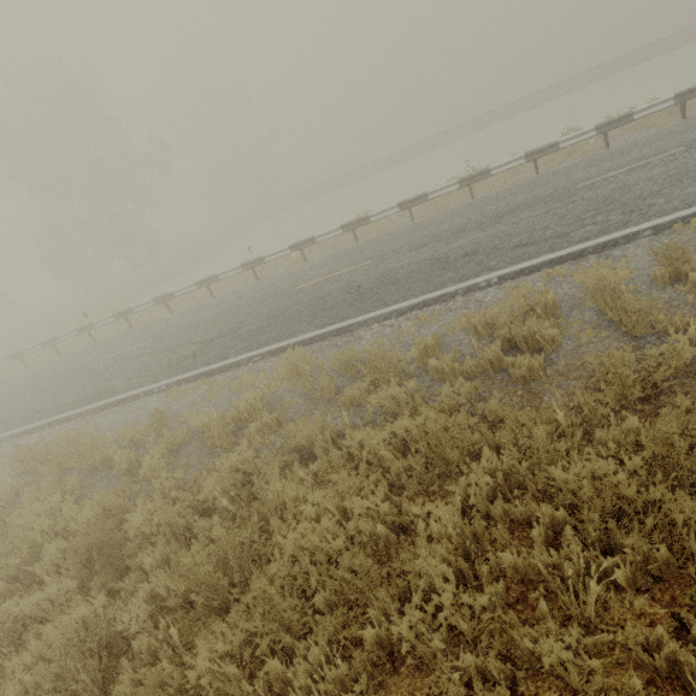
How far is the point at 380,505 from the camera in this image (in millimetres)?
4232

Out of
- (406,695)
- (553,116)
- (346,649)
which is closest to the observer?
(406,695)

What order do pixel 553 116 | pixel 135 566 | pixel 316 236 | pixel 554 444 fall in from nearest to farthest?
pixel 554 444, pixel 135 566, pixel 316 236, pixel 553 116

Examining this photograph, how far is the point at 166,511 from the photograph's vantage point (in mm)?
5244

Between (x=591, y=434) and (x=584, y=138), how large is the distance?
12.2 m

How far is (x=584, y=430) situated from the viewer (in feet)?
15.4

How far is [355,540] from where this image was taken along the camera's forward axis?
4.08 meters

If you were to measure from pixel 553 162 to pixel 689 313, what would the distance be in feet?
40.3

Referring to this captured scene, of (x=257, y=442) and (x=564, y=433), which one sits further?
(x=257, y=442)

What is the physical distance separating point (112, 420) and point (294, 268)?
8.25 meters

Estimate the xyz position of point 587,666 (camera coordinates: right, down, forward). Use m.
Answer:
(1.52, 2.03, 2.91)

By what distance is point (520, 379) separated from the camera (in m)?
5.46

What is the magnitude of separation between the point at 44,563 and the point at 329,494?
4132 millimetres

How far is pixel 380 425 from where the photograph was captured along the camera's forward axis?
19.3 ft

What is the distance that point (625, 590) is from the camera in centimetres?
323

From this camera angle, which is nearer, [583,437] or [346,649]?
[346,649]

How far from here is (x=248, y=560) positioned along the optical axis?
4.54 m

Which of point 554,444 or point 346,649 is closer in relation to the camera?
point 346,649
